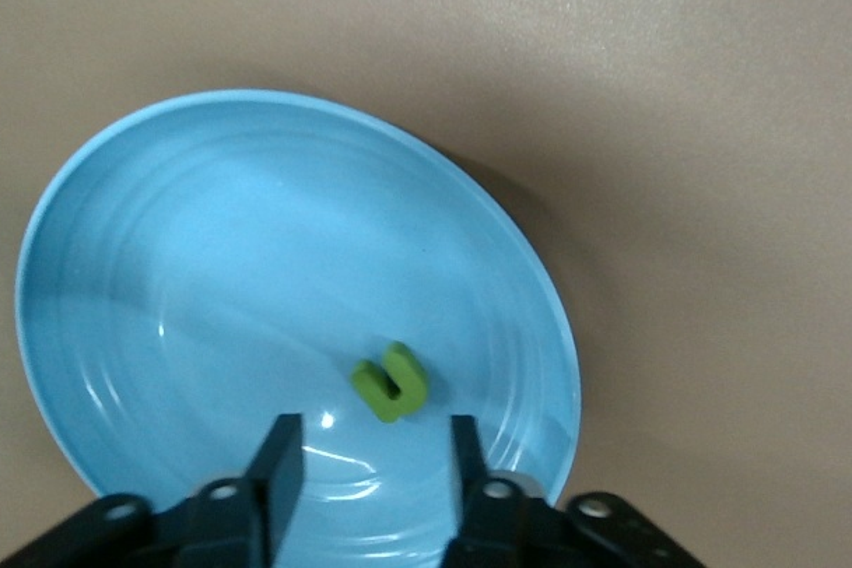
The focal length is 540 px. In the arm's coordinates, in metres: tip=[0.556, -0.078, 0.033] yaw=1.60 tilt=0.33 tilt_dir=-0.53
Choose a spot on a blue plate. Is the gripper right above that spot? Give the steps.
Blue plate: pixel (238, 245)
Spot straight below the gripper: (393, 386)
Error right in the image ≈ -0.056 m
Error up in the image ≈ 0.048 m
Image right, in the arm's axes = (cos(yaw), sin(yaw)) = (cos(1.60), sin(1.60)) = (-0.029, 1.000)
Image up, in the arm's axes = (-sin(yaw), cos(yaw)) = (-1.000, -0.029)
Move = error right * image right + error up * image up = -0.056 * (-0.029, 1.000) + 0.048 * (-1.000, -0.029) = (-0.046, -0.057) m
New position = tip + move = (0.556, -0.078) + (-0.046, -0.057) = (0.510, -0.135) m
Length of the move = sqrt((-0.046)^2 + (-0.057)^2) = 0.073 m
Lined up (within 0.02 m)? 0.073 >= 0.02, so no
